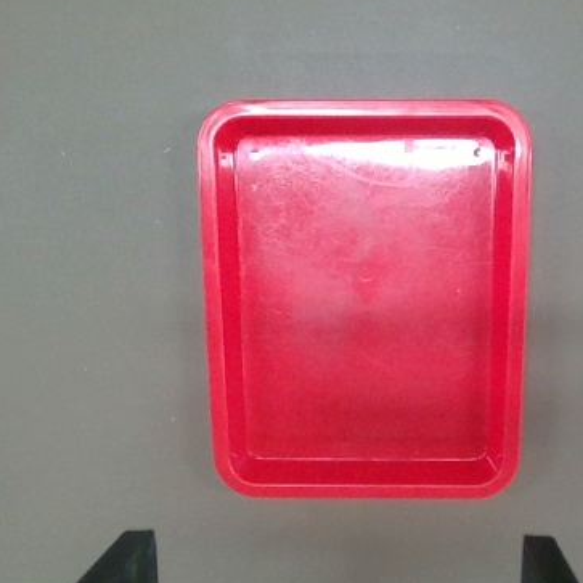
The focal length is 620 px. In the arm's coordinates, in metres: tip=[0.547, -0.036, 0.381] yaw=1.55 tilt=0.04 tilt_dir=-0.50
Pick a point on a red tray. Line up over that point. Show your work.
Red tray: pixel (363, 304)
Going straight down, the gripper lands at: (378, 323)
Error right in the picture ≈ -0.012 m
Error up in the picture ≈ 0.018 m
Picture right, in the arm's axes = (cos(yaw), sin(yaw)) = (cos(1.55), sin(1.55)) = (0.021, 1.000)
Picture up, in the arm's axes = (-sin(yaw), cos(yaw)) = (-1.000, 0.021)
Move = error right × picture right + error up × picture up = -0.012 × (0.021, 1.000) + 0.018 × (-1.000, 0.021) = (-0.018, -0.012) m
New position = tip + move = (0.547, -0.036) + (-0.018, -0.012) = (0.529, -0.048) m
Length of the move = √((-0.018)² + (-0.012)²) = 0.022 m
Lined up already (within 0.02 m)? 0.022 ≥ 0.02, so no
